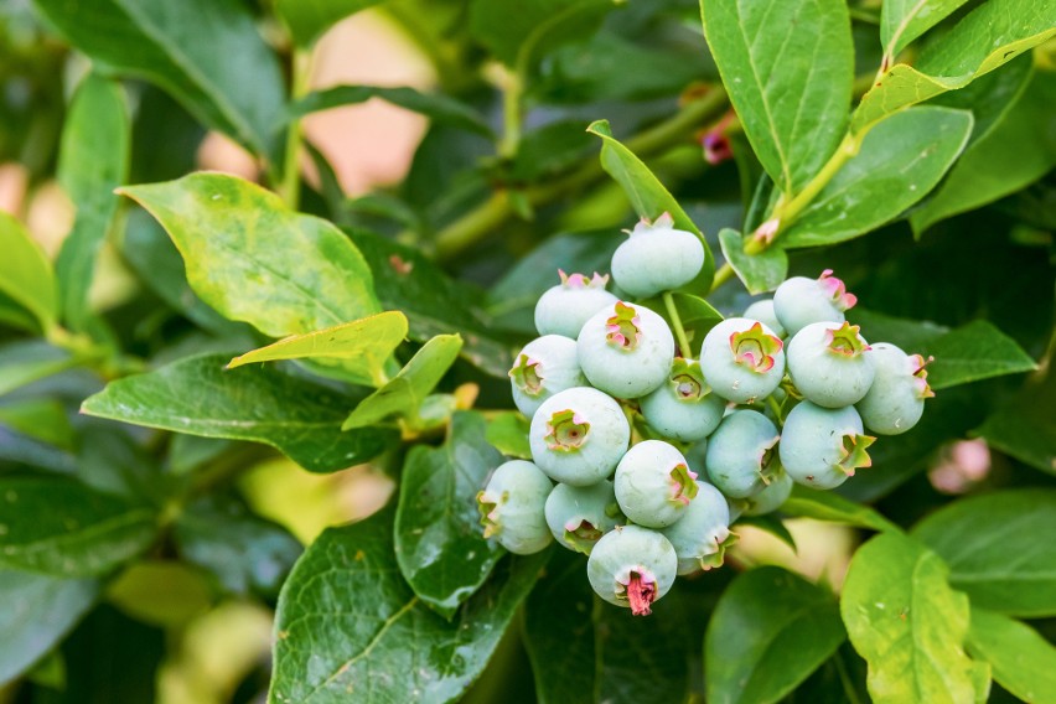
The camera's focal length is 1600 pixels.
Tell me the distance between the unripe blueberry @ column 579, row 436 and the green leaf @ column 242, row 409. (in centimetres) Number only. -> 5.7
Please tell me the depth of the unripe blueberry @ column 579, row 436 as seen from the camera. (in centimetres) Number only. -> 19.2
the depth at the green leaf @ column 242, row 409 in centimetres? Number only. -> 22.5
How far is the cluster of unripe blueberries from me, looking through this camera in centimetres? Number only. -> 19.6
Can you measure the cluster of unripe blueberries @ column 686, row 419 to the berry stem @ column 676, row 324 in centimetres? Number only. -> 1.7
How far from the camera would you say the spot at pixel column 778, row 37 is in centimetres? Number only. -> 22.3
